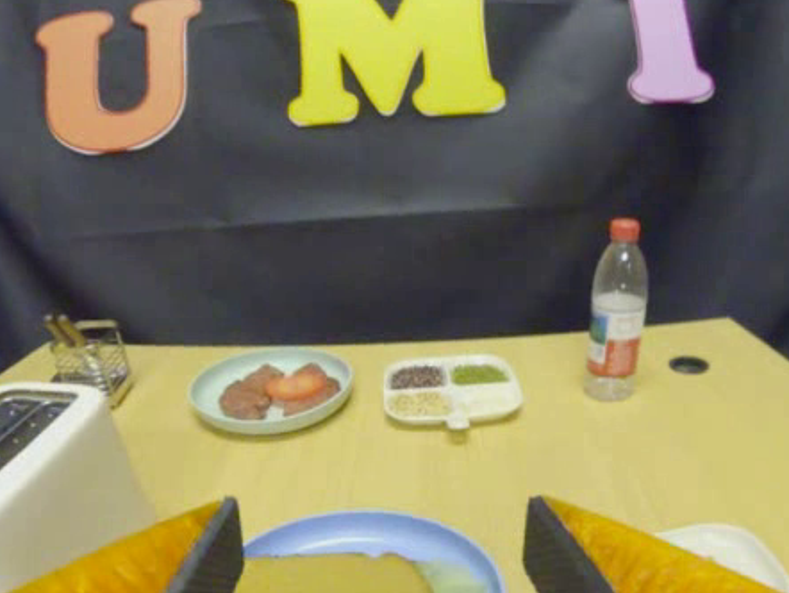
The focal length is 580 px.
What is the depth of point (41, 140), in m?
0.883
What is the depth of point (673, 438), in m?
0.521
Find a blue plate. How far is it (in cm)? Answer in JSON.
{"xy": [356, 529], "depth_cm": 40.2}
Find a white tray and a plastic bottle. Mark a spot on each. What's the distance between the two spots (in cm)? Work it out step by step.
White tray: pixel (491, 400), depth ≈ 62.7 cm
Plastic bottle: pixel (618, 288), depth ≈ 59.6 cm
Offset in the image plane ≈ 19.9 cm
Depth offset = 62.7 - 59.6 = 3.1 cm
Distance = √(offset in the image plane² + depth offset²) = √(19.9² + 3.1²) = 20.1 cm
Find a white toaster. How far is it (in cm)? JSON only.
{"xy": [6, 490], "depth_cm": 22.6}
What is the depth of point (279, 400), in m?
0.648
